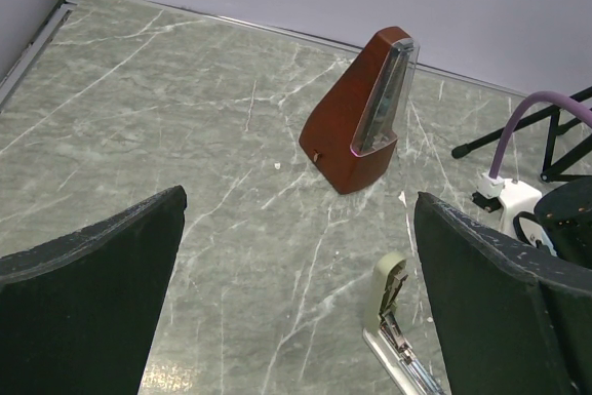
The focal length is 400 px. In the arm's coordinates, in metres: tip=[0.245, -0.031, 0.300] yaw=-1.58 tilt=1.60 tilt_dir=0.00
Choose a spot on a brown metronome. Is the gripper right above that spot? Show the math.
Brown metronome: pixel (349, 139)
Spot straight below the gripper: (209, 372)
Offset right in the image: about 0.110 m
Offset up in the image: about 0.242 m
Image right, in the arm's axes = (cos(yaw), sin(yaw)) = (cos(-1.58), sin(-1.58)) = (-0.009, -1.000)
Image up, in the arm's axes = (-sin(yaw), cos(yaw)) = (1.000, -0.009)
Move = offset right * image right + offset up * image up = 0.110 * (-0.009, -1.000) + 0.242 * (1.000, -0.009) = (0.241, -0.112) m
Target = tip + move = (0.245, -0.031) + (0.241, -0.112) = (0.486, -0.143) m
Distance to move = sqrt(0.241^2 + (-0.112)^2) = 0.266 m
Lined up (within 0.02 m)? 0.266 >= 0.02, so no
